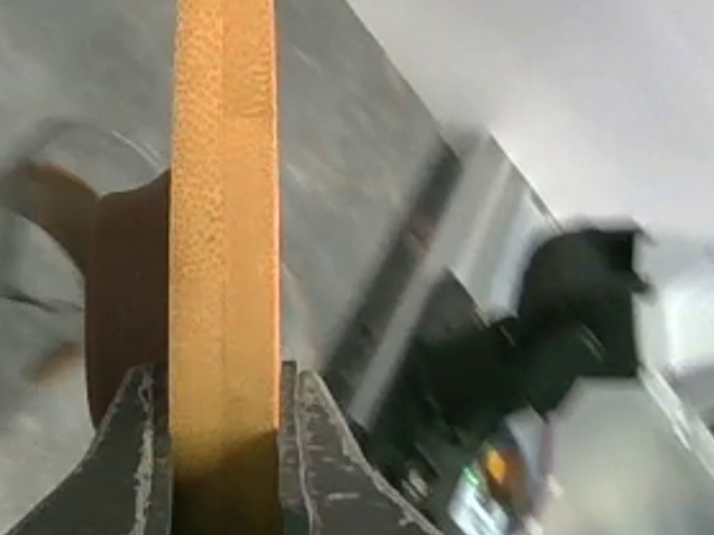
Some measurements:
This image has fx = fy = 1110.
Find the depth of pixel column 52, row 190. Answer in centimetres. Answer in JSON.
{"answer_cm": 33.7}
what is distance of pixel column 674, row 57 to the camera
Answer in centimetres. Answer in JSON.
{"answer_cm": 85.7}
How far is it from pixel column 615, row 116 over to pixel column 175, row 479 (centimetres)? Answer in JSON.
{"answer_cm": 83.8}
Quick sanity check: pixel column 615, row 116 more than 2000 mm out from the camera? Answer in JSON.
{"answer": false}
